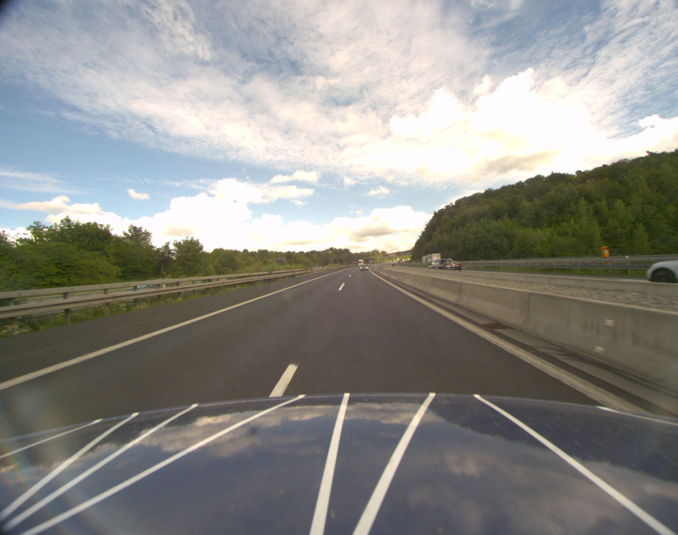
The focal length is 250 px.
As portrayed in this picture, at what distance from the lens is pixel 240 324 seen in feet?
25.2

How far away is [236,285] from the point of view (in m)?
21.5

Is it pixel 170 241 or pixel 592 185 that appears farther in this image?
pixel 592 185

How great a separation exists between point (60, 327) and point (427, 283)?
46.6 ft

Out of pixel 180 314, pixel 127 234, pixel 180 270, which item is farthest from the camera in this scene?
pixel 180 270

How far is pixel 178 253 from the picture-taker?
1914 inches

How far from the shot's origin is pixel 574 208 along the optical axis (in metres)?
64.2

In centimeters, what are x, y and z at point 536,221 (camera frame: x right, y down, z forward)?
(6002, -1384, 7464)

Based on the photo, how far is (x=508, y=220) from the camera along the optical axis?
244 feet

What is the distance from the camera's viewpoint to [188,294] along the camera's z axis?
16.1m

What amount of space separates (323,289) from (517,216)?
82.0 meters

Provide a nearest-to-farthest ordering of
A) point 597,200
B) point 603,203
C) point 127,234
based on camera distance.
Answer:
point 127,234, point 603,203, point 597,200

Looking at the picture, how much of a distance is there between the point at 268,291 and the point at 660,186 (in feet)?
337

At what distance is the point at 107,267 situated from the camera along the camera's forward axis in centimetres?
3138

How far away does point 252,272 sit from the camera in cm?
2326

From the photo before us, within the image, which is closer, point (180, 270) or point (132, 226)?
point (132, 226)

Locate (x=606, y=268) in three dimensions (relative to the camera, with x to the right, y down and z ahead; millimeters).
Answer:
(20379, 103, 18513)

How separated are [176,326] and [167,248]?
4122cm

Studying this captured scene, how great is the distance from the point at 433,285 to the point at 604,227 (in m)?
73.0

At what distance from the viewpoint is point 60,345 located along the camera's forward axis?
20.4 ft

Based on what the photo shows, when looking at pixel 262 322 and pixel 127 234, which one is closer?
pixel 262 322

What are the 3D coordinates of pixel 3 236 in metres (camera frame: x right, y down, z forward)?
(-31.45, -2.85, 24.83)

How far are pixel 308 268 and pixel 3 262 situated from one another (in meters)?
34.2
